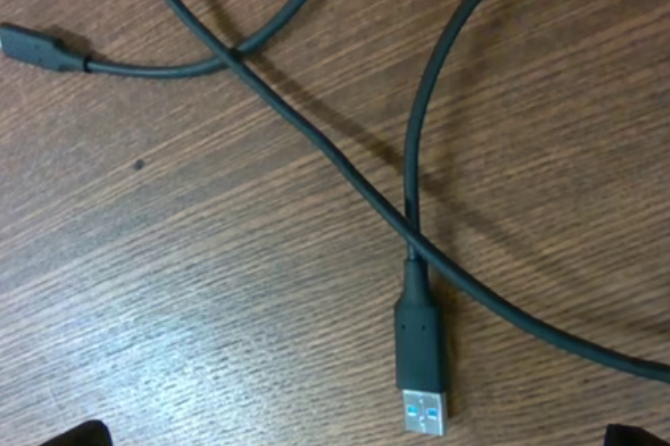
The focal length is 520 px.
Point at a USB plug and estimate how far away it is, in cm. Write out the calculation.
Position in the image: (421, 348)
Endpoints: (418, 260), (422, 432)
Size in pixels = √((422 − 418)² + (432 − 260)²) = 172 px
Actual size ≈ 4.8 cm
Depth = focal length × actual size / size in pixels = 520 × 4.8 / 172 = 14.5 cm
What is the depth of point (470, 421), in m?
0.15
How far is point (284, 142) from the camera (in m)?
0.17
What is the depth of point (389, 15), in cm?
16.0
